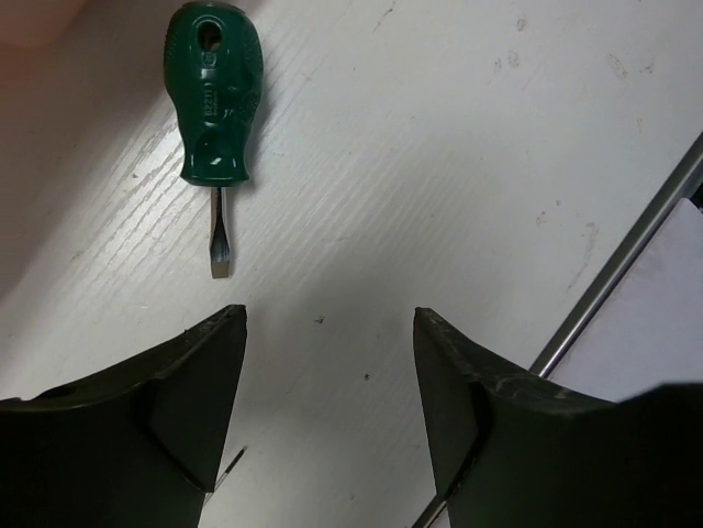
Of the spot at 501,360 and the stubby green-handled screwdriver at pixel 218,105, the one with the larger depth is the stubby green-handled screwdriver at pixel 218,105.
Of the spot at 536,334 and the spot at 102,81, the one with the larger depth is the spot at 536,334.
Of the desk at pixel 461,144 and the spot at 243,337, the one with the larger depth is the desk at pixel 461,144.
The straight-line distance between the spot at 243,337 and the spot at 257,329 is 3.4 centimeters.
